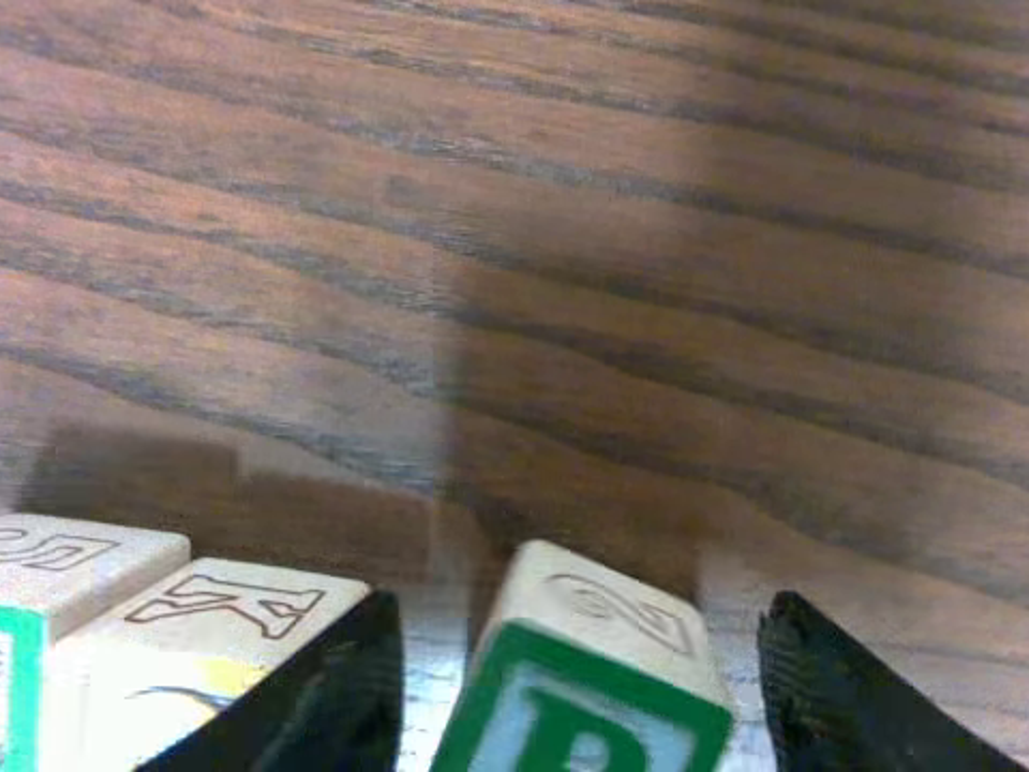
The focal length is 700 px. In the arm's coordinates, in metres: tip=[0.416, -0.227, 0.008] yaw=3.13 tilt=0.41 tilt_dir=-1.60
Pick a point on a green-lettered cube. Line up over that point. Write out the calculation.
Green-lettered cube: at (567, 719)
Spot straight below the gripper: (568, 632)
Offset right in the picture ~ 0.000 m
Offset up in the picture ~ -0.003 m
Picture right, in the arm's axes = (cos(yaw), sin(yaw)) = (cos(3.13), sin(3.13)) = (-1.000, 0.012)
Picture up, in the arm's axes = (-sin(yaw), cos(yaw)) = (-0.012, -1.000)
Move = offset right * picture right + offset up * picture up = 0.000 * (-1.000, 0.012) + (-0.003) * (-0.012, -1.000) = (0.000, 0.003) m
Target = tip + move = (0.416, -0.227) + (0.000, 0.003) = (0.416, -0.224) m
Length of the move = sqrt(0.000**2 + 0.003**2) = 0.003 m
Lined up to begin with (within 0.02 m)? 0.003 < 0.02, so yes
